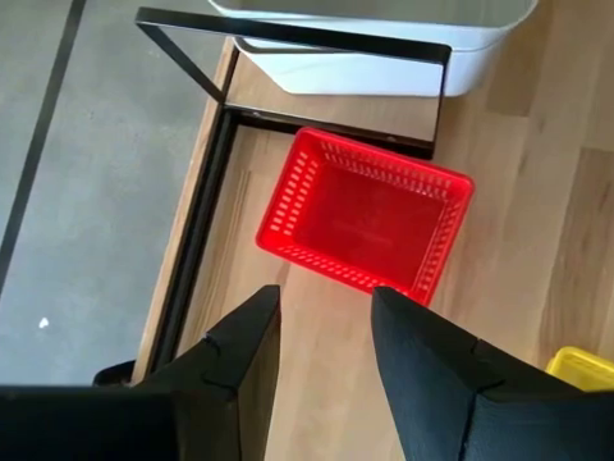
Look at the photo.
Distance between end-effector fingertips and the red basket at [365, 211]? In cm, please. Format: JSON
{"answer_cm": 29.0}
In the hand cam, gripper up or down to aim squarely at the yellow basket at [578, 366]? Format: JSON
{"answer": "down"}
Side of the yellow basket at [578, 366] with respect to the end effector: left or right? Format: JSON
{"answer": "right"}
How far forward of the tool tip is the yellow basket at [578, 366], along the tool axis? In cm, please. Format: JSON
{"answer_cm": 17.0}
